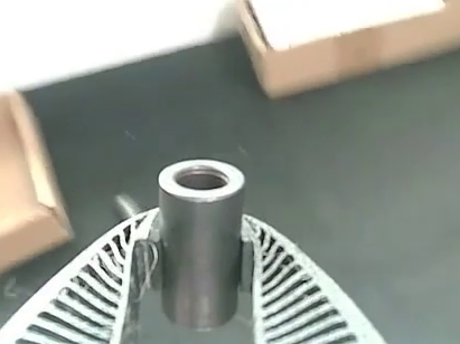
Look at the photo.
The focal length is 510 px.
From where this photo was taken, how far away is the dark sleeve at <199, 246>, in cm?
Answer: 11.6 centimeters
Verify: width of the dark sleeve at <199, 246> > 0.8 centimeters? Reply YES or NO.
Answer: YES
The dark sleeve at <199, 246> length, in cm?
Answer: 4.2 centimeters
